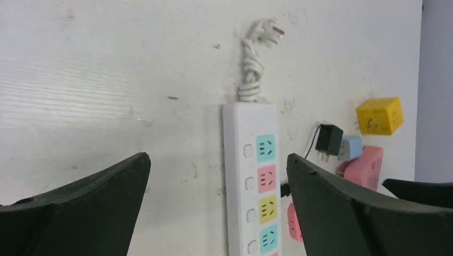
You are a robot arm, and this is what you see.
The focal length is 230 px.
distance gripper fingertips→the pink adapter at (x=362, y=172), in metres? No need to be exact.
0.38
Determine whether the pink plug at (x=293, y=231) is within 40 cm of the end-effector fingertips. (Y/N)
Y
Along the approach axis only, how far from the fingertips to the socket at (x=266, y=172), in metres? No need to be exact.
0.07
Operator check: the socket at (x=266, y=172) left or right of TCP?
right
